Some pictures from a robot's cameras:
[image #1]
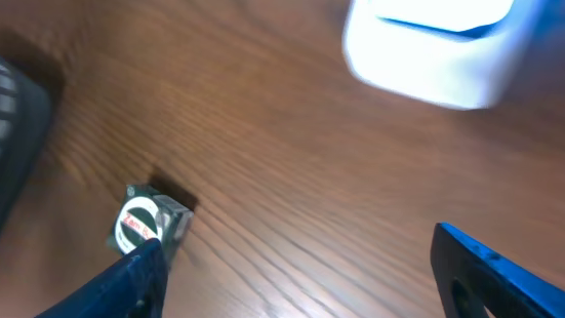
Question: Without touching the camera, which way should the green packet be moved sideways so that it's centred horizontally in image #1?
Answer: Right

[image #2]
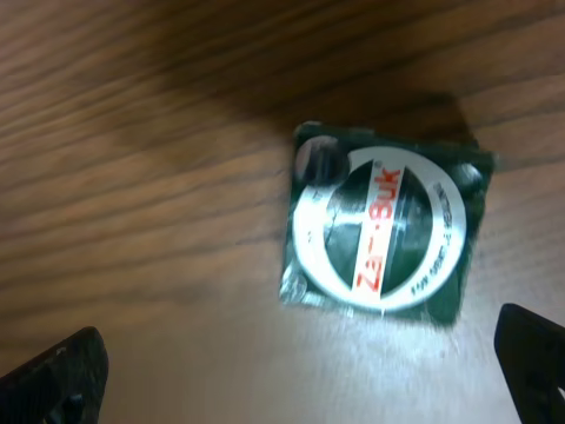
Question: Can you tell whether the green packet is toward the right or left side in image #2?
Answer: Right

